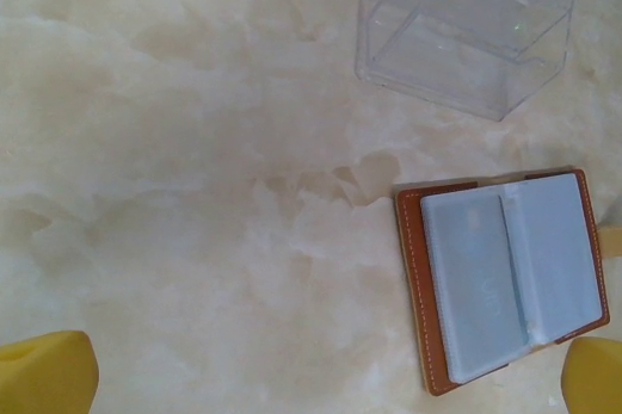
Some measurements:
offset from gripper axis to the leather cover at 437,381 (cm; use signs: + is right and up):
(5, -12)
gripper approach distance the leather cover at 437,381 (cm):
10
